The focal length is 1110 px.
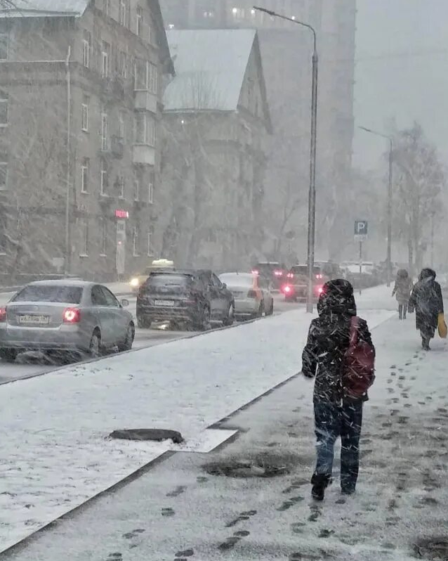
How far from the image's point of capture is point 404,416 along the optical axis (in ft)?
39.0

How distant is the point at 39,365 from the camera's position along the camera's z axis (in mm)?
17998

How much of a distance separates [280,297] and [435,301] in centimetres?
3333

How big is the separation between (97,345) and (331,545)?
12.8 metres

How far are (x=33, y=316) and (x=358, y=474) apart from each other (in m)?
10.4

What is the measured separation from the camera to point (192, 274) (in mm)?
27677

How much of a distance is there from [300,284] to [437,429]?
37.5 metres

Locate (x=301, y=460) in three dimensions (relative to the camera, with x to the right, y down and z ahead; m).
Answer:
(0.65, 1.51, 9.27)

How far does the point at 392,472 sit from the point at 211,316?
20.4 metres

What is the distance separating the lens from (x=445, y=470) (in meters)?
8.89

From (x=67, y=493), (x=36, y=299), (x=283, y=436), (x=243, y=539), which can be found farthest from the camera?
(x=36, y=299)

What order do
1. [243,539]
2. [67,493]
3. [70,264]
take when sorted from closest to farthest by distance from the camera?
1. [243,539]
2. [67,493]
3. [70,264]

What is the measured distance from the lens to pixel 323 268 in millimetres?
53502

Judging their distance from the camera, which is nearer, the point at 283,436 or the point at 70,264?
the point at 283,436

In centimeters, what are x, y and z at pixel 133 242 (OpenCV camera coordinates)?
(-504, -214, 6189)

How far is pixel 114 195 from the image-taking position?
58124mm

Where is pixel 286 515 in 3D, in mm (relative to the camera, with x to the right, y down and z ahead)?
(405, 1514, 7143)

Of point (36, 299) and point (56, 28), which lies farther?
point (56, 28)

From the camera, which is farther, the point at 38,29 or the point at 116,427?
the point at 38,29

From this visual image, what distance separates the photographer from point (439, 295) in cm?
2045

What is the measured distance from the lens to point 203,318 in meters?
27.6

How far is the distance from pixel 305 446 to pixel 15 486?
3.06m

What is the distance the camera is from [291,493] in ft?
25.9
